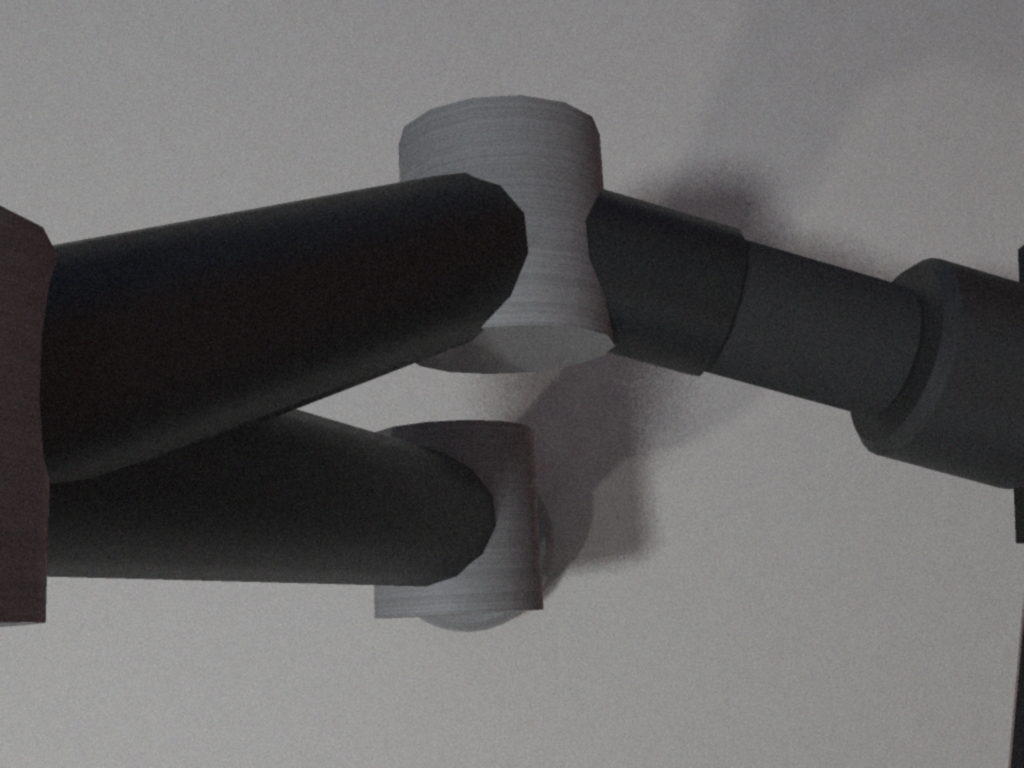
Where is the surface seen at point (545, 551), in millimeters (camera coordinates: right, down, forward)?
(16, 80, 551)

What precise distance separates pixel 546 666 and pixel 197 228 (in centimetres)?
37.7

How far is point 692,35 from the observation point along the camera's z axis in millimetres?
644

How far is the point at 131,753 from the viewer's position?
56.6 centimetres

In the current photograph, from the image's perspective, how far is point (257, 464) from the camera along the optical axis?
0.901 ft

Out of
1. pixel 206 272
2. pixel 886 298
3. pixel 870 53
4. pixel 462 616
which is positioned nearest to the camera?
pixel 206 272

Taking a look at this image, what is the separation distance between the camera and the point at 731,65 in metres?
0.640

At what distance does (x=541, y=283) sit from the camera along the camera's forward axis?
327mm

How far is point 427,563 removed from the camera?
0.379 m

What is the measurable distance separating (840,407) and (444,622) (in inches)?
9.63

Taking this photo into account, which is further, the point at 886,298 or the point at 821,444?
the point at 821,444

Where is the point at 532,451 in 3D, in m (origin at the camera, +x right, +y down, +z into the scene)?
(0.008, 0.026, 0.447)

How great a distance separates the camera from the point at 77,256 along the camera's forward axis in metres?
0.224

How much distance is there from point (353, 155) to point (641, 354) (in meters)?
0.320

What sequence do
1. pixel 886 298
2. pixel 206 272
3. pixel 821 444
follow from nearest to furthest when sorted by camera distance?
pixel 206 272, pixel 886 298, pixel 821 444

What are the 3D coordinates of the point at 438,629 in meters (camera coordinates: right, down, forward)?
(-0.037, 0.123, 0.578)

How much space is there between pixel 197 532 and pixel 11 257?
83mm

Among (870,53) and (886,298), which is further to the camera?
(870,53)

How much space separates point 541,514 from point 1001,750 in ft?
0.834

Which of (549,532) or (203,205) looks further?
(203,205)

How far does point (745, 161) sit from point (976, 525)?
0.740 feet

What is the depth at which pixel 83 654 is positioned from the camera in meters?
0.576

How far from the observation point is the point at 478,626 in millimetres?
546
